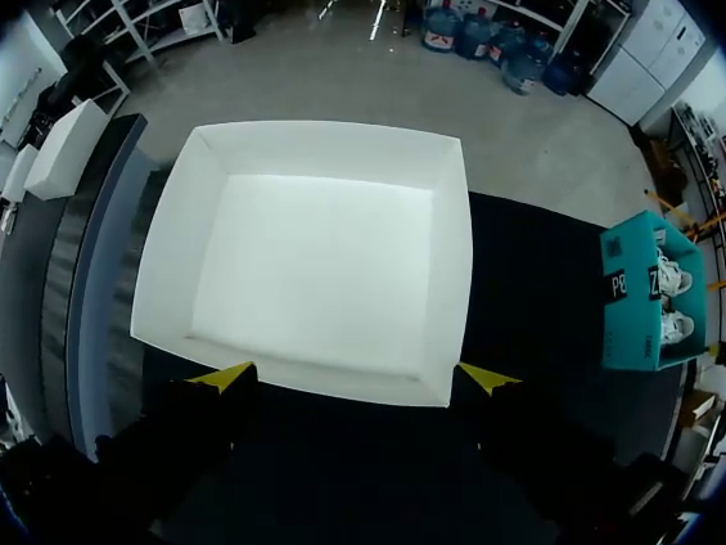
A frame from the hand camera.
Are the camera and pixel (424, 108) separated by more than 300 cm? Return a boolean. False
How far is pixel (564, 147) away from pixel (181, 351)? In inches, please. 89.7
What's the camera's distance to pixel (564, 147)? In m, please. 1.416
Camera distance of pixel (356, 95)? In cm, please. 145.4
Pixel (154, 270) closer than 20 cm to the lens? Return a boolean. False
